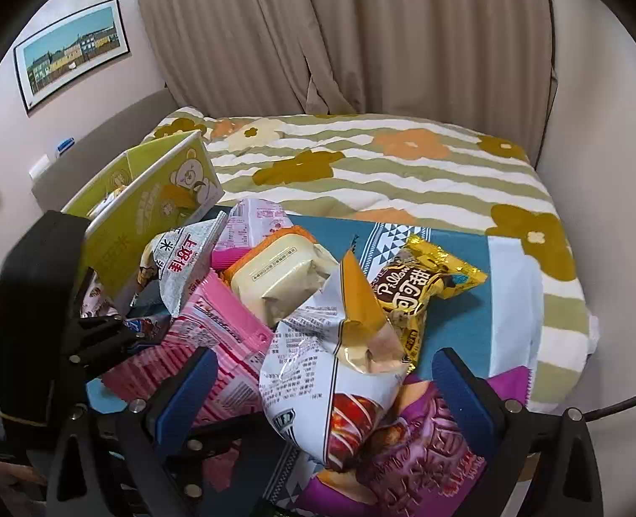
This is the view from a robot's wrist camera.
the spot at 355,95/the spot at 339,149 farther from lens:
The spot at 355,95.
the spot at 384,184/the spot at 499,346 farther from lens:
The spot at 384,184.
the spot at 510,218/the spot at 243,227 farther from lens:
The spot at 510,218.
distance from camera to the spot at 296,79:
1066 mm.
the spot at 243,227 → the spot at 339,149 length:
658 mm.
